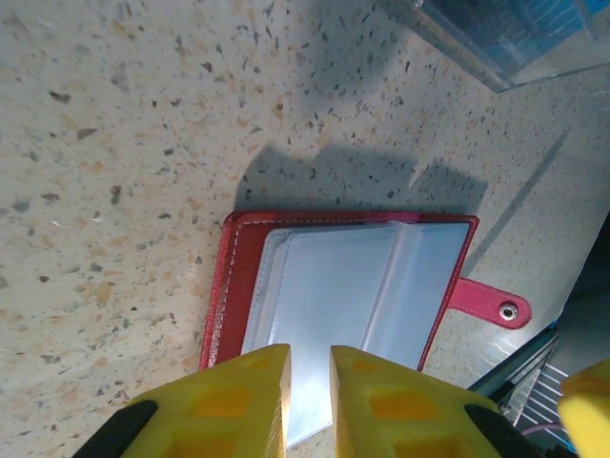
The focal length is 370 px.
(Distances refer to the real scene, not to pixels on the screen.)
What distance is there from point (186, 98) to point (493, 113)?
16.1 centimetres

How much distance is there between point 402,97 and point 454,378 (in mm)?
265

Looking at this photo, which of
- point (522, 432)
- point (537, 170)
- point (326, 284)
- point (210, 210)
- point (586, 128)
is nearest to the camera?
point (210, 210)

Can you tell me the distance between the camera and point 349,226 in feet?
0.42

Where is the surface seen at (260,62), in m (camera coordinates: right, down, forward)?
(-0.011, -0.042, 0.093)

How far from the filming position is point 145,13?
7.3 centimetres

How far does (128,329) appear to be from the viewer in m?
0.10

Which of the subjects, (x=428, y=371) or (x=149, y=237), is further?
(x=428, y=371)

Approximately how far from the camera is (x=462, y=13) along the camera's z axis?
0.392ft

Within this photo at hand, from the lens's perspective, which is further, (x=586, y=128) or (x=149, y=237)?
(x=586, y=128)

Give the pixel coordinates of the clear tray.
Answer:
(515, 38)

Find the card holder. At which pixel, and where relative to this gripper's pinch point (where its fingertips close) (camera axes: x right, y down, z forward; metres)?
(324,286), offset (0.005, -0.014, 0.035)

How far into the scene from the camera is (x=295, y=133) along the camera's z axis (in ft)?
0.36

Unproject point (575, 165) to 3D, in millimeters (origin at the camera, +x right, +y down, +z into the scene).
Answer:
(236, -55, 321)

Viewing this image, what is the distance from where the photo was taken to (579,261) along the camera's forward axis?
0.51 metres

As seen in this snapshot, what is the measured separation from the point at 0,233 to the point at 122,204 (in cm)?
2.3

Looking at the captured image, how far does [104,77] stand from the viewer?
73 millimetres

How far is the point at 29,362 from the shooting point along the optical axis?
8.3cm
